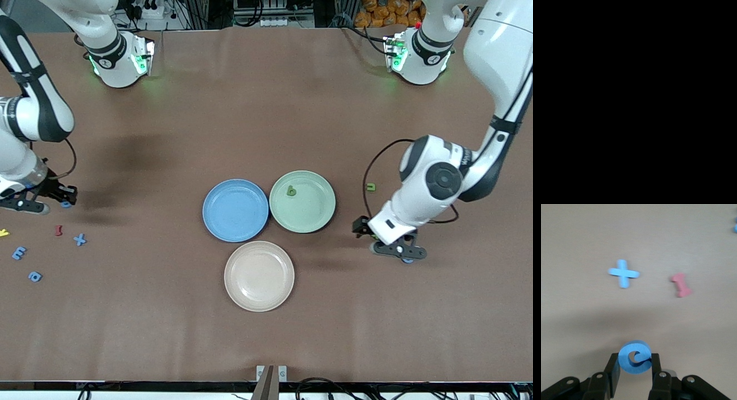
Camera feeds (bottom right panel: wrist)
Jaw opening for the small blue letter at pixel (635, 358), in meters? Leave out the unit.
0.031

